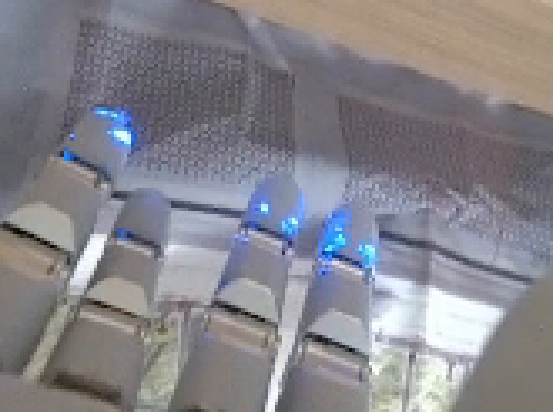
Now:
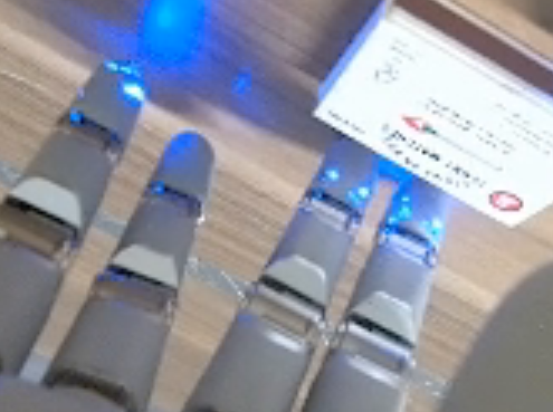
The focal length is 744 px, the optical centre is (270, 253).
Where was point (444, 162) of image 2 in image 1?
out of view
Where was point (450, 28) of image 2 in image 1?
out of view
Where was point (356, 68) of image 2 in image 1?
out of view
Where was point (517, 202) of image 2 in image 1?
out of view
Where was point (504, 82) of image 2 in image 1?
out of view
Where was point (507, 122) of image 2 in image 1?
out of view
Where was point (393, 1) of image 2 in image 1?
out of view
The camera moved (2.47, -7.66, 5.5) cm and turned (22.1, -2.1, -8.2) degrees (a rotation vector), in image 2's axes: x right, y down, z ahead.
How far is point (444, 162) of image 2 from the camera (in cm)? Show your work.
In image 1: out of view, so can't triangulate
Estimated depth ≈ 16.3 cm
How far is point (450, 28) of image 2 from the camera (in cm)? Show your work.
In image 1: out of view, so can't triangulate
Estimated depth ≈ 13.9 cm
